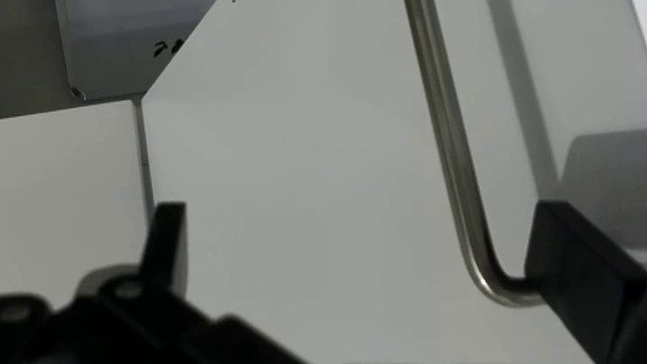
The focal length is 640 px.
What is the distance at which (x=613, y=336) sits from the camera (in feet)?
0.451

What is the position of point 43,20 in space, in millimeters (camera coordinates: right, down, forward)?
(-389, -225, 838)

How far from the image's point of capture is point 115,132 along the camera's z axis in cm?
49.3

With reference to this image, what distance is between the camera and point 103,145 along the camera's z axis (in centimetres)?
49.1

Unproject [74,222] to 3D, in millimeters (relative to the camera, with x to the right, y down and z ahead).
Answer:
(-193, 32, 478)

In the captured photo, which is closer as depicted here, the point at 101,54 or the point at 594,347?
the point at 594,347

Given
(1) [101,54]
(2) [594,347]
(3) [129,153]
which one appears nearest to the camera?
(2) [594,347]

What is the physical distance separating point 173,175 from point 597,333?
362 millimetres

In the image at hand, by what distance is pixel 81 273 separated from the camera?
18.52 inches

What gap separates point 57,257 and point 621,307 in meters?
0.429

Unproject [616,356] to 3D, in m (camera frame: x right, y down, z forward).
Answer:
(0.041, 0.024, 0.098)

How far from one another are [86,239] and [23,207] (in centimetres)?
5.8

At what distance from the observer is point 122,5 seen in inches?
31.88

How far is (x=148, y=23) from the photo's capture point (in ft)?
2.673

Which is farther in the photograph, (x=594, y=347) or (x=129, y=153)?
(x=129, y=153)

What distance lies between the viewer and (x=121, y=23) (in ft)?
2.666

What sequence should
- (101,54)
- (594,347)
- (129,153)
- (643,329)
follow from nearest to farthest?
(643,329)
(594,347)
(129,153)
(101,54)

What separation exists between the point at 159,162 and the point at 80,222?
0.257 ft

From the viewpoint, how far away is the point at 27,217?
1.561ft

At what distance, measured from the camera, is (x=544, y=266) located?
162 millimetres

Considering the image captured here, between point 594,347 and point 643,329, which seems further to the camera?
point 594,347

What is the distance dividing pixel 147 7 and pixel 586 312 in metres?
0.771

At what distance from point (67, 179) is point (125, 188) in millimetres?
48
